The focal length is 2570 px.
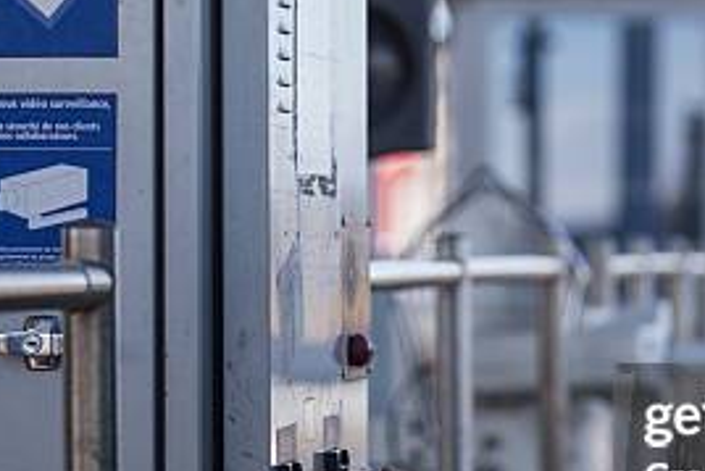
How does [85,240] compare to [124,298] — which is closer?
[85,240]

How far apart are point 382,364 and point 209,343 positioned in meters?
2.72

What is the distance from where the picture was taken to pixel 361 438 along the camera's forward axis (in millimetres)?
3635

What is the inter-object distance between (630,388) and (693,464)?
4467 millimetres

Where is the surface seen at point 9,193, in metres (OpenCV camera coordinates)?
(-0.42, -0.05, 3.17)

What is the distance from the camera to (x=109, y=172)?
313 centimetres

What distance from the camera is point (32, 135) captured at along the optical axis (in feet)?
10.4

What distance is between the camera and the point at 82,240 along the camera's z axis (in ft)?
8.19

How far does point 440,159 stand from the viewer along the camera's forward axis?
14.9 metres

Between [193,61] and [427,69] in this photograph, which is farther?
[427,69]

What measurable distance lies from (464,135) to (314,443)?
46.6 ft

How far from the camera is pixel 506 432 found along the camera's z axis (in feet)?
25.1

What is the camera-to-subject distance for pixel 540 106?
58.8 ft

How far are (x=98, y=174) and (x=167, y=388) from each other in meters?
0.27

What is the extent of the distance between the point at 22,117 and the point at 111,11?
17cm

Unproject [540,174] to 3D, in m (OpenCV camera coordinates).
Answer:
(1.35, -0.43, 18.40)

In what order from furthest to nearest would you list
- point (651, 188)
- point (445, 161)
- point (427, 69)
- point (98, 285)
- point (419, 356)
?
point (651, 188) > point (445, 161) > point (419, 356) > point (427, 69) > point (98, 285)

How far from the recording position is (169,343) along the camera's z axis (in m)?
3.12

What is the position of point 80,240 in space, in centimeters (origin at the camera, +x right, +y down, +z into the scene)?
(-26, 1, 250)

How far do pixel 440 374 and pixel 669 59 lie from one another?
12589mm

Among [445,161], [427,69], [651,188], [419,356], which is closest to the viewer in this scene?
[427,69]

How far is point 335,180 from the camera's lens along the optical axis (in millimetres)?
3478
